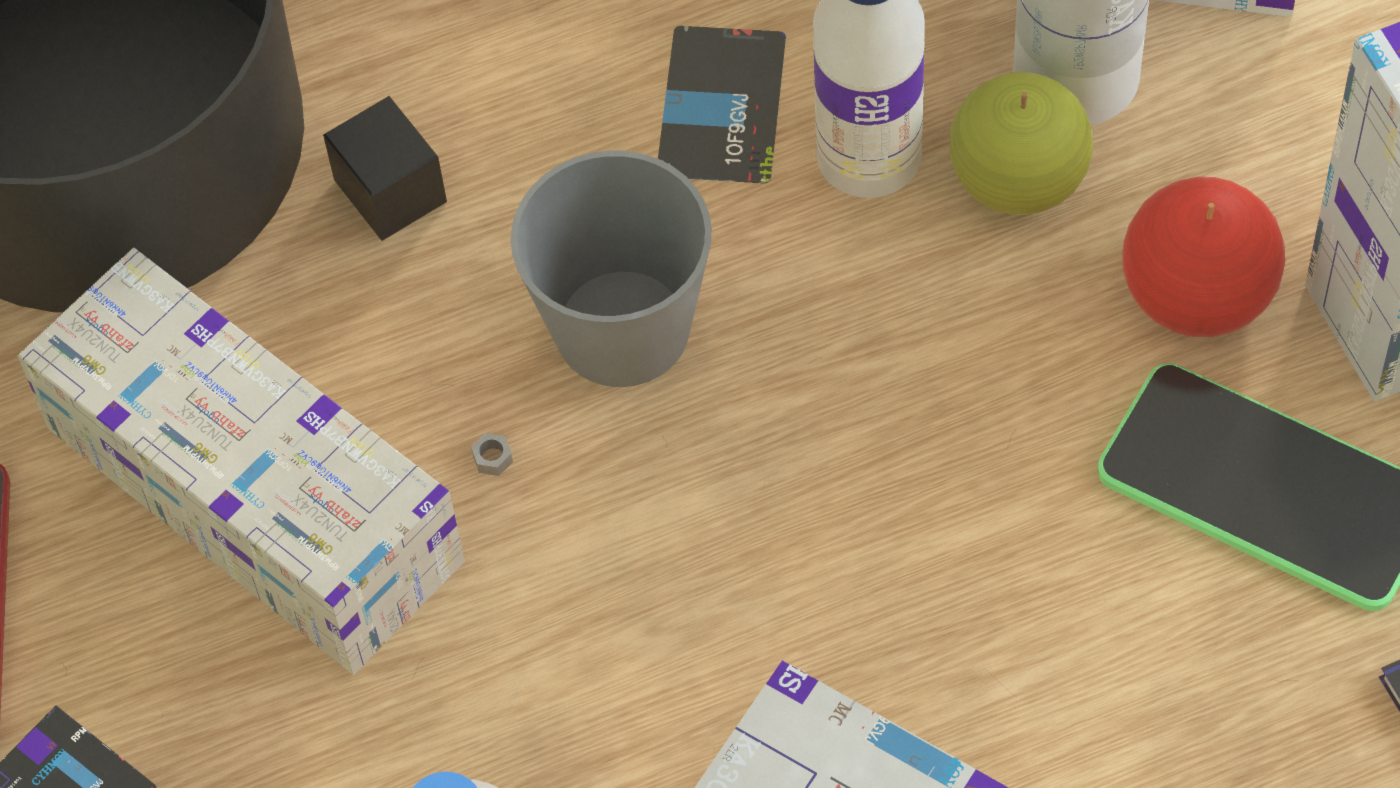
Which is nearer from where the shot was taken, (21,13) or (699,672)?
(699,672)

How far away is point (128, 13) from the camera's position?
68.27 inches

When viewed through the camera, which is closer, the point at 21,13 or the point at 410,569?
the point at 410,569

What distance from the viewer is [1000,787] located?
4.993 ft

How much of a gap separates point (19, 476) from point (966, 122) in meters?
0.457

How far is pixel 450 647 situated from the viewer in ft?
5.135

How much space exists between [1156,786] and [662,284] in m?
0.328

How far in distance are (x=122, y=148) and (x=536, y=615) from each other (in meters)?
0.319

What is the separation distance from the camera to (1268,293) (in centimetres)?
158.9

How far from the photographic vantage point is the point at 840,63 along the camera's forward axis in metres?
1.580

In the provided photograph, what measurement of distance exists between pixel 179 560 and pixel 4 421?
0.367ft

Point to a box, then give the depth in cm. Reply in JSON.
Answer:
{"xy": [244, 459], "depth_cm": 153.7}

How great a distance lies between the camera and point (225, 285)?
166.1 centimetres

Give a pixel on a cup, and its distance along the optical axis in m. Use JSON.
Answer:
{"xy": [614, 262], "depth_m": 1.645}

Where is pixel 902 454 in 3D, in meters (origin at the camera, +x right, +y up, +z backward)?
(0.090, -0.027, -1.603)

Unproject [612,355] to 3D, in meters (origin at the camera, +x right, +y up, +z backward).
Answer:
(-0.039, 0.017, -1.587)

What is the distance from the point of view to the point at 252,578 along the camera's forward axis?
1.561m

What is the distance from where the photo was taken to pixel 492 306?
164.9cm
